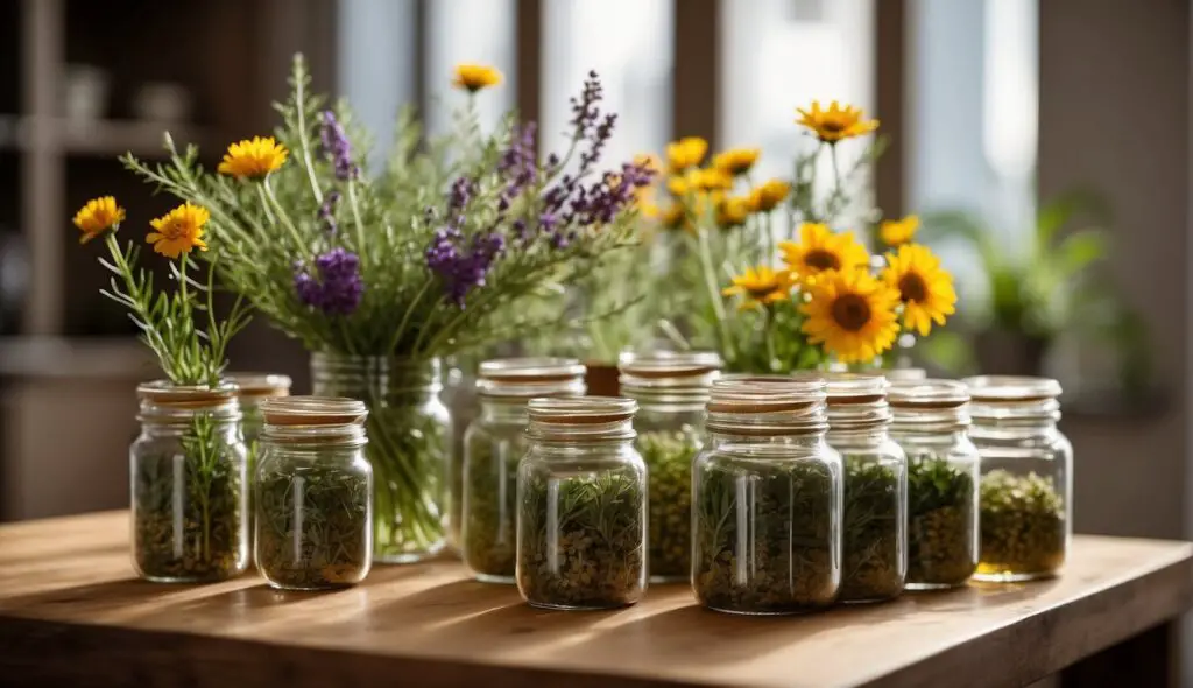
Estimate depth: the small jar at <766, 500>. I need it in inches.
Its depth is about 54.0 in.
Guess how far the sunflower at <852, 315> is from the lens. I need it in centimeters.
Roughly 150.7 cm.
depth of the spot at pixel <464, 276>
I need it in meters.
Roughly 1.518 m from the viewpoint.
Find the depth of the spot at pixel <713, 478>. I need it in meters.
I'd estimate 1.389 m.
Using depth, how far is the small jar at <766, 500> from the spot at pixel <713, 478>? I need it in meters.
0.036 m
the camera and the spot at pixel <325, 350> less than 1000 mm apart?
No
